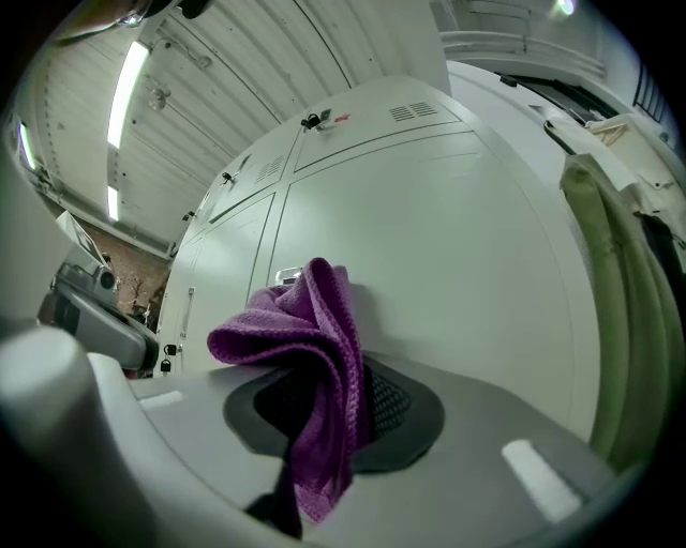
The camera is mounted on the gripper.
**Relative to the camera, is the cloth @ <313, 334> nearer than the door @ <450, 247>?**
yep

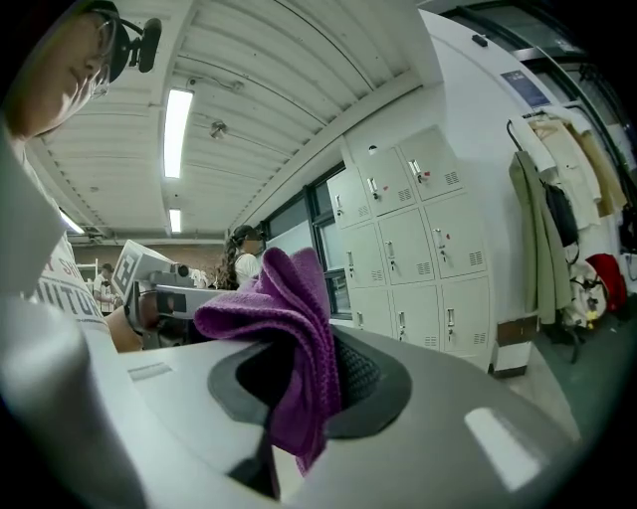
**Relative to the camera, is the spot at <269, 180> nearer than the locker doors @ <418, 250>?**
nope

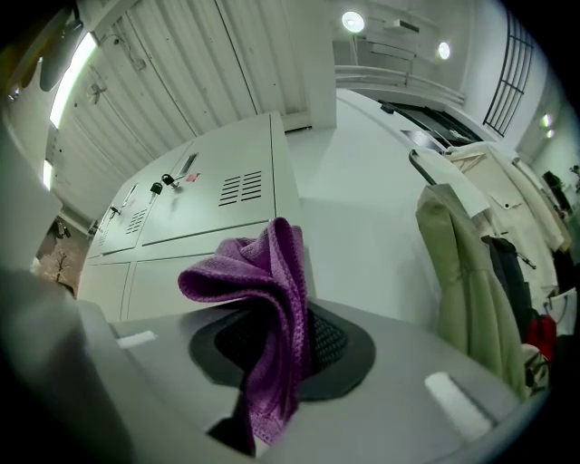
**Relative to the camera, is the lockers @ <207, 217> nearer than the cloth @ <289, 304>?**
nope

